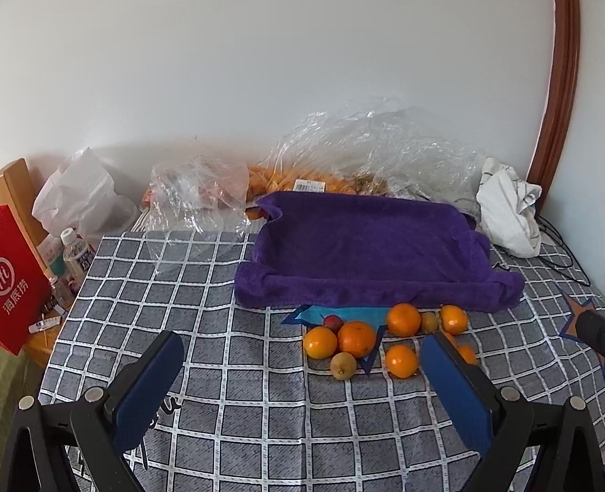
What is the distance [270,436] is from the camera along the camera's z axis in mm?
208

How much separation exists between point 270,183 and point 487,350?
447mm

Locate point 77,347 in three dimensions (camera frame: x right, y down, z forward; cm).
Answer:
(-27.7, 12.3, 25.1)

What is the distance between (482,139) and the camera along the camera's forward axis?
545 millimetres

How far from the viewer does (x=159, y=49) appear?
0.420 meters

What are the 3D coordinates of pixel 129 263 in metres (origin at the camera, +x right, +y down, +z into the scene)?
(-0.259, 0.026, 0.369)

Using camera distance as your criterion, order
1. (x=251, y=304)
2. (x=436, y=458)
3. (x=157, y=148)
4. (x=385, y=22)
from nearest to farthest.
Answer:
(x=436, y=458), (x=251, y=304), (x=385, y=22), (x=157, y=148)

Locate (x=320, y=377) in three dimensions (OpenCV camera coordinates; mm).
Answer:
(18, 132, 262)

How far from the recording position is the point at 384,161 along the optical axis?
52.5 cm

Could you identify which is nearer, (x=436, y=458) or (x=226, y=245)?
(x=436, y=458)

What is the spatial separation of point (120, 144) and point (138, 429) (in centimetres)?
67.0

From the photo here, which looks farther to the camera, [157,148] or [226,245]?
[157,148]

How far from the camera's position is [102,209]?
47.6 cm

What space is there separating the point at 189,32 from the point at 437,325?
649 millimetres

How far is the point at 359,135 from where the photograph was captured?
20.24 inches

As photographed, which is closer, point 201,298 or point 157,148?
point 201,298

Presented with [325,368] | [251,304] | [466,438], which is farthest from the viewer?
[251,304]

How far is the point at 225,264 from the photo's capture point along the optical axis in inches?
14.96

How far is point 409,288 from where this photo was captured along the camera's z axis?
316mm

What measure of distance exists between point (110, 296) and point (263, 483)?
303mm

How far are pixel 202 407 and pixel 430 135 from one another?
61.3 centimetres

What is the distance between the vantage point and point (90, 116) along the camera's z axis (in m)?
0.482

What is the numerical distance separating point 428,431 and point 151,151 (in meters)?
0.694
